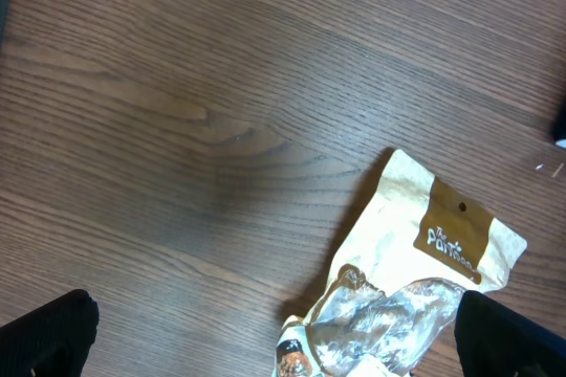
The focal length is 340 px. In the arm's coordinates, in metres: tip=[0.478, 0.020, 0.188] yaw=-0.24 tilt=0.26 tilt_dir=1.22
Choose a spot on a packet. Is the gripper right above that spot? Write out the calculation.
Packet: pixel (428, 249)
Where the gripper would land: (261, 184)
Error right in the image ≈ 0.130 m
Error up in the image ≈ -0.044 m
Image right, in the arm's axes = (cos(yaw), sin(yaw)) = (cos(-0.24), sin(-0.24)) = (0.971, -0.238)
Image up, in the arm's axes = (-sin(yaw), cos(yaw)) = (0.238, 0.971)
Move = error right * image right + error up * image up = 0.130 * (0.971, -0.238) + (-0.044) * (0.238, 0.971) = (0.116, -0.074) m
Target = tip + move = (0.478, 0.020) + (0.116, -0.074) = (0.594, -0.054) m
Length of the move = sqrt(0.116^2 + (-0.074)^2) = 0.138 m
Lined up (within 0.02 m)? 0.138 >= 0.02, so no
